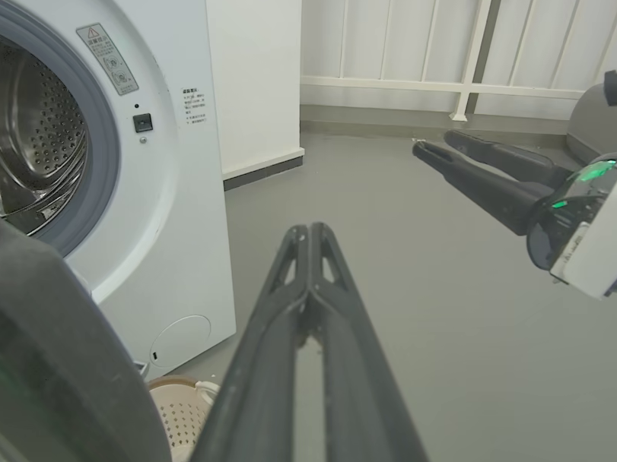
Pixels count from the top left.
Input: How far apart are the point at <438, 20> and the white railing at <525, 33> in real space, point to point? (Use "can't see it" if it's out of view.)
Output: roughly 0.40 metres
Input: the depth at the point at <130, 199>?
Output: roughly 0.51 metres
